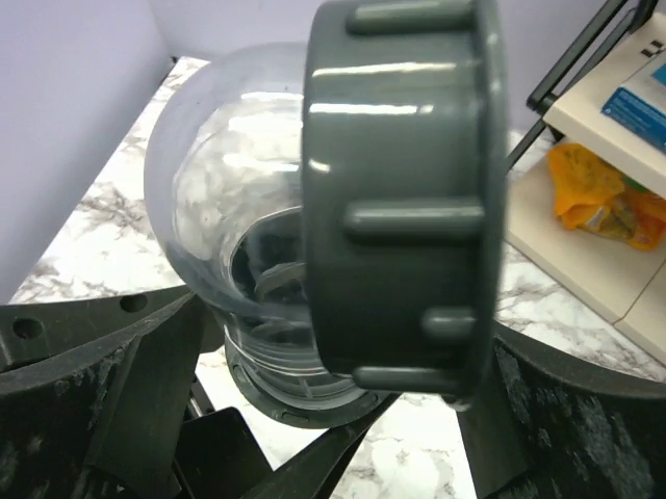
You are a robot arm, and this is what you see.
Prompt: What distance separates the surface at (284, 304) from the camera?
Response: 10.3 cm

Prompt: Which sits in front relative to the camera, the surface at (23, 88) or the surface at (83, 332)?
Response: the surface at (83, 332)

Prompt: between the surface at (44, 199) and the surface at (59, 325) which is further from camera
Response: the surface at (44, 199)

Prompt: depth of the surface at (520, 37)
Response: 59.9 cm

Prompt: So how far away from us is the surface at (99, 366) in this picture?
Response: 8.4 cm

